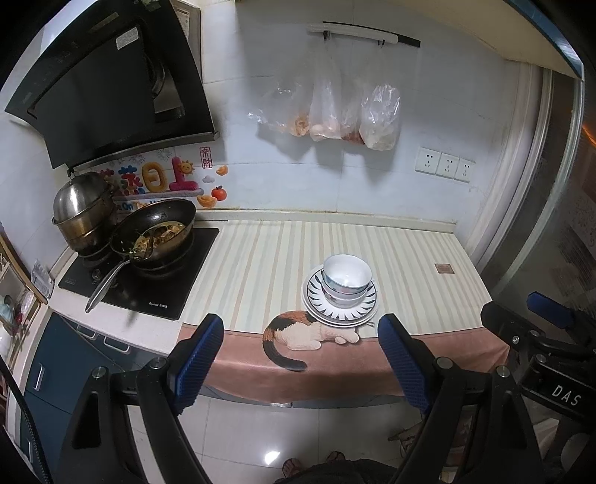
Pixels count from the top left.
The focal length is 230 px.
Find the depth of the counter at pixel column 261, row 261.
Close to 27.0 inches.
